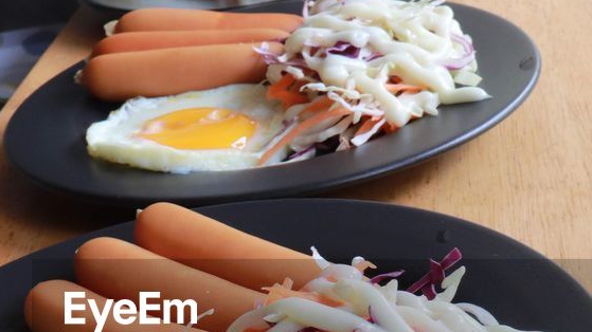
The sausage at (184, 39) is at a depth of 742 mm.
